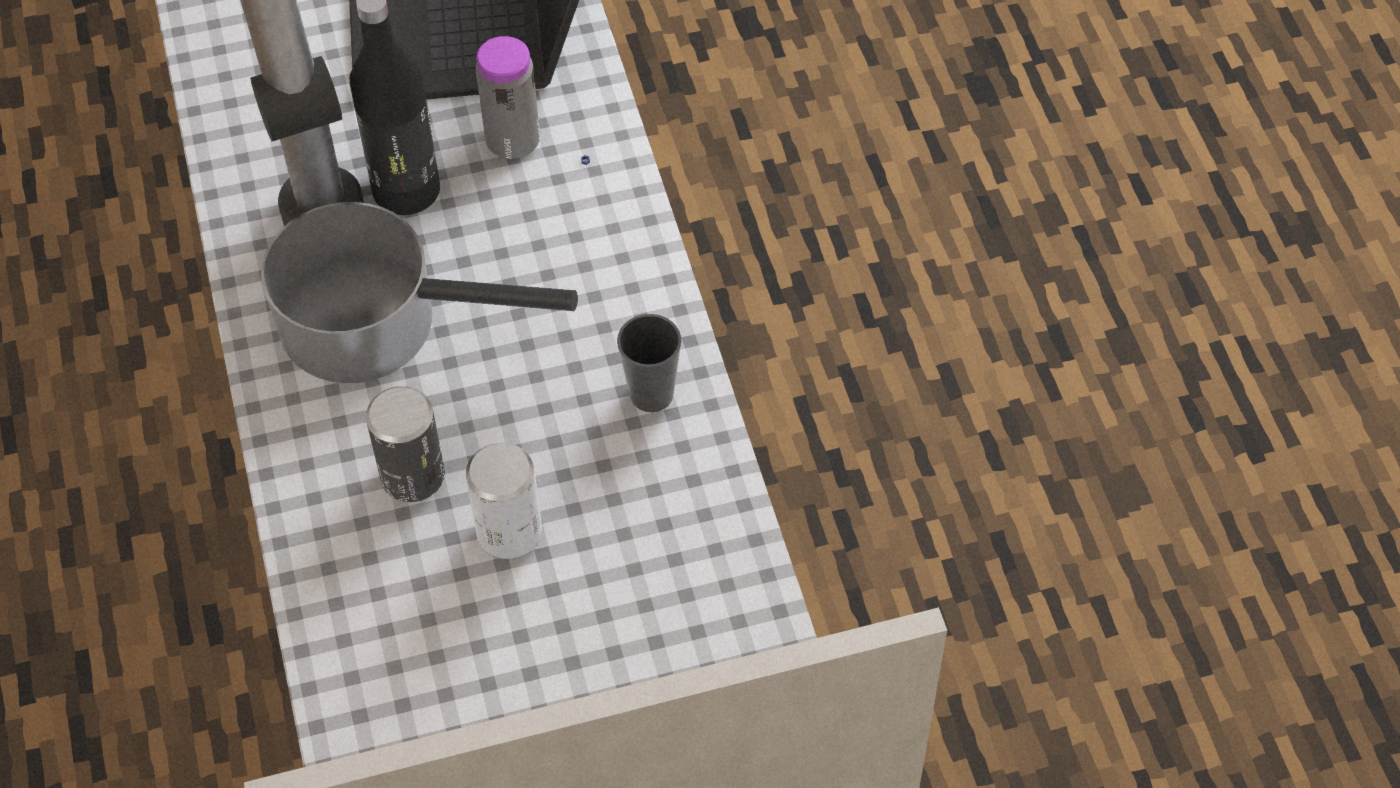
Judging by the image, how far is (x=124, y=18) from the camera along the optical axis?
3614 mm

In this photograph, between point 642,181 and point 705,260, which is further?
point 705,260

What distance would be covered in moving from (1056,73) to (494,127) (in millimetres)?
1297

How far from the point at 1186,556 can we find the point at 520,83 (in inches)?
46.39

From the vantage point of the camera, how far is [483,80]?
246.3 centimetres

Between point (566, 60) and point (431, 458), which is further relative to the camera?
point (566, 60)

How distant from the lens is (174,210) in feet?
11.161

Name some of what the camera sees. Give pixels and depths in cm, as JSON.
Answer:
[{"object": "cup", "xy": [650, 360], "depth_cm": 237.7}, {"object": "pot", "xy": [366, 292], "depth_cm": 245.9}]

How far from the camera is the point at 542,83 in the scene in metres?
2.612

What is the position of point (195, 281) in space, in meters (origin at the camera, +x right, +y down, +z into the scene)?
(-0.737, -0.164, 3.330)

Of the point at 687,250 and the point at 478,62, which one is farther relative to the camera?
the point at 687,250

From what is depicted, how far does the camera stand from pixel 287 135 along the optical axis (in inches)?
92.54

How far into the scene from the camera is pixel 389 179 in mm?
2470

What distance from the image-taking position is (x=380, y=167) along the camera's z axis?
2457mm

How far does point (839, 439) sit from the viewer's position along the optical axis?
317.1cm

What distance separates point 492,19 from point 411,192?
287 mm

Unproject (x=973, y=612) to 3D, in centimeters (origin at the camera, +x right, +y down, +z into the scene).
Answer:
(36.2, 28.9, 302.0)

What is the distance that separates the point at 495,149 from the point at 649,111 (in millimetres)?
973
